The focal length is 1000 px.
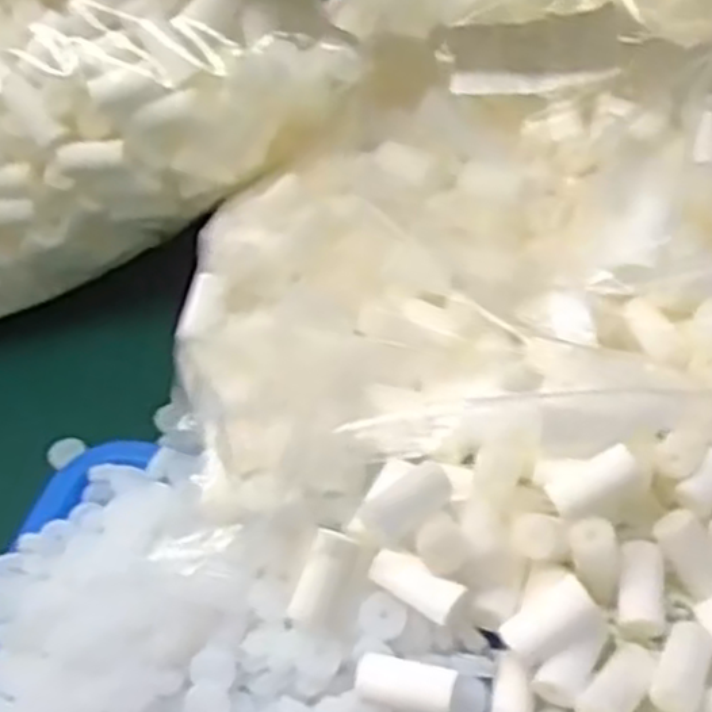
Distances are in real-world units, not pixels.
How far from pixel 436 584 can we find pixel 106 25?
380mm

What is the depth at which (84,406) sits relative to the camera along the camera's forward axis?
2.910 feet

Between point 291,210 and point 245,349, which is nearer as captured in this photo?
point 245,349

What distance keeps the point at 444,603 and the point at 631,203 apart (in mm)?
243

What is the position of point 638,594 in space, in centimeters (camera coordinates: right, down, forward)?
(12.4, 10.5, 42.6)

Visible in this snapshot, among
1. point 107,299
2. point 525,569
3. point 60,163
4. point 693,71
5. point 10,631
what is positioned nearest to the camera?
point 525,569

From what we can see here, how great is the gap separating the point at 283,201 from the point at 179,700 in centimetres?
28.8

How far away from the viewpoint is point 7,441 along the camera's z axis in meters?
0.873

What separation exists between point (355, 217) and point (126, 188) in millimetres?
152

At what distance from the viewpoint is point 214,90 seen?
0.586 meters

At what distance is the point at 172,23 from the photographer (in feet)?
1.920

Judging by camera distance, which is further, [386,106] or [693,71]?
[386,106]

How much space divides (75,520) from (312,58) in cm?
28.7

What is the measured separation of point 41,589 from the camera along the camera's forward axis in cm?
48.6

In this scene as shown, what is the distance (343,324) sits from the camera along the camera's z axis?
1.772ft

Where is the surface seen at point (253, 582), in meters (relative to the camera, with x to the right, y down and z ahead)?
(-0.046, 0.103, 0.452)

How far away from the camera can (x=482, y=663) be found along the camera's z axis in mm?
426

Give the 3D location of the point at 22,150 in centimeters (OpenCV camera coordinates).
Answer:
(-20.5, -12.5, 64.5)

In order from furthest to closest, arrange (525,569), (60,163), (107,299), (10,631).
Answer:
(107,299), (60,163), (10,631), (525,569)

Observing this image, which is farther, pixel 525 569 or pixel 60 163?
pixel 60 163

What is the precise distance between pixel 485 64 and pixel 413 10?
0.369 ft

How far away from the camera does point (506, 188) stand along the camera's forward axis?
0.571 metres

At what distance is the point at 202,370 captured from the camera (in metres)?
0.501
